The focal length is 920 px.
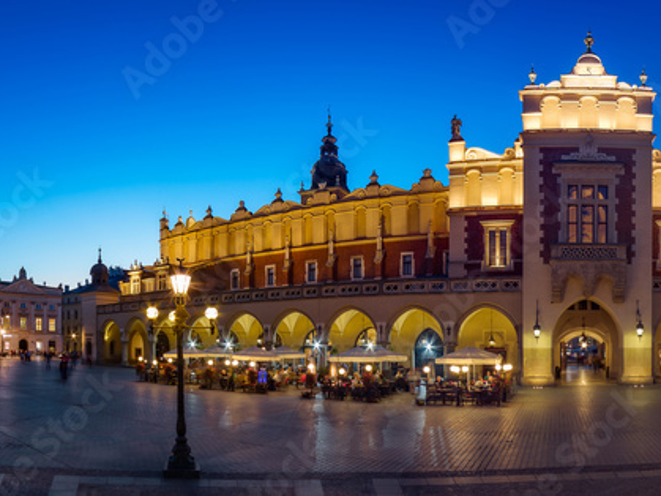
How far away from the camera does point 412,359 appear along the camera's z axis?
50276 mm

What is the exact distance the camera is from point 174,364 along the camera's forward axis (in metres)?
49.8

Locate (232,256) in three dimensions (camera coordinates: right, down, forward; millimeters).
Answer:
(-7082, 633, 67745)

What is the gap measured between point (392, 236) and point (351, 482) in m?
38.6

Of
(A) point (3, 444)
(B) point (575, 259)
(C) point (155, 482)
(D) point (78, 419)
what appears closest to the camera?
(C) point (155, 482)

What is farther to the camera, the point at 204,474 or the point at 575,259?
the point at 575,259

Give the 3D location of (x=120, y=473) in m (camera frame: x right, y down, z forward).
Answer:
(-3.96, 4.26, 17.70)

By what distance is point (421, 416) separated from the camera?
28285 mm

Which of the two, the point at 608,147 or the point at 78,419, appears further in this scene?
the point at 608,147

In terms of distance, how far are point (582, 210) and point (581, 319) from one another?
584cm

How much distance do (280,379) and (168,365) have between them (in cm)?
840

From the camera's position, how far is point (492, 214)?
4643cm

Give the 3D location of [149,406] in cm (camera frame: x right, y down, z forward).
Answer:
(-612, 537, 3161)

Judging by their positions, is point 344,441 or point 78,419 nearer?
point 344,441

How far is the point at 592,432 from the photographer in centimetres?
2346

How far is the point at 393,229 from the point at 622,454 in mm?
35767

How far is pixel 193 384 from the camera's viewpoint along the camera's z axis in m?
45.9

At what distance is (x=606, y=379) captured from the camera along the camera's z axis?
4402 cm

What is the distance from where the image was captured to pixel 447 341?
43.6 m

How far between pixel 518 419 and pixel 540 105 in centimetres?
2128

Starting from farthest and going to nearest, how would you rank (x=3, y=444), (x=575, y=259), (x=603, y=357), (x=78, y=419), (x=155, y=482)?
(x=603, y=357), (x=575, y=259), (x=78, y=419), (x=3, y=444), (x=155, y=482)

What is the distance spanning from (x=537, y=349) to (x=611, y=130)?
1099 cm

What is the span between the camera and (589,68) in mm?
45201
